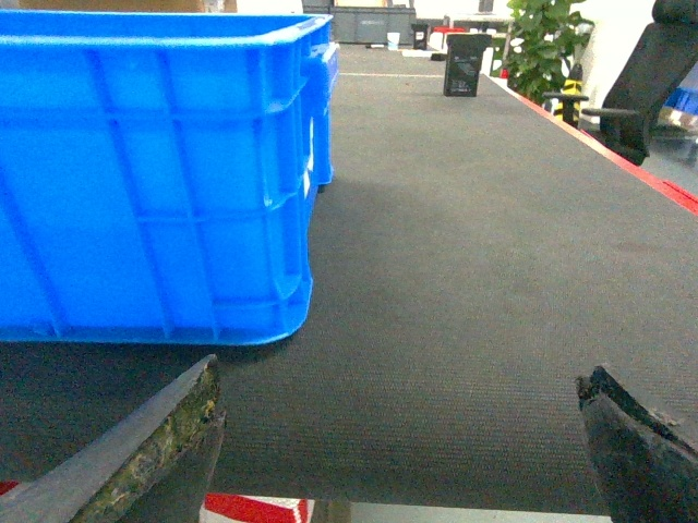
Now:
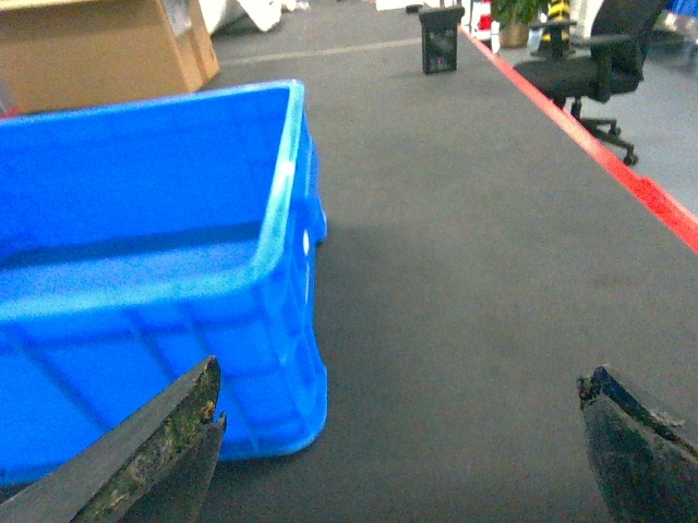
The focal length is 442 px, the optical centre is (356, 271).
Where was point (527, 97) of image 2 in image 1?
[545, 117]
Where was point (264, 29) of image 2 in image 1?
hidden
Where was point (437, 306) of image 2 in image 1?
[444, 248]
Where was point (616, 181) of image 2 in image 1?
[636, 178]
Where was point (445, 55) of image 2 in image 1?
[467, 79]
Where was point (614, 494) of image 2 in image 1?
on the gripper
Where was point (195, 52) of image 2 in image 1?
hidden
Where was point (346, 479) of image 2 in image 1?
[319, 383]
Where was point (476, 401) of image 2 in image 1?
[482, 327]
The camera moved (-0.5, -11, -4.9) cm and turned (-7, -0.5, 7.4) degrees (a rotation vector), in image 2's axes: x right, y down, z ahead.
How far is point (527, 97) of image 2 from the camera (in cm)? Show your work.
Same point in image 1: (545, 117)
Lens distortion: small
Without the rotation = (545, 117) rotated by (7, 0.5, -7.4) degrees = (534, 27)
Parallax in y = 27 - 97 = -70 px
Pixels from centre = 27 - 271 = -244 px
Depth = (focal length * move down - pixels from centre * move ahead) / parallax = (442 * (-11) - (-244) * (-4.9)) / (-70) = (-4862 - 1195.6) / (-70) = -6057.6 / (-70) = 86.5 cm
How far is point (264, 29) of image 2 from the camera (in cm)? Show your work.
Same point in image 1: hidden, so can't triangulate
Depth: about 172.7 cm
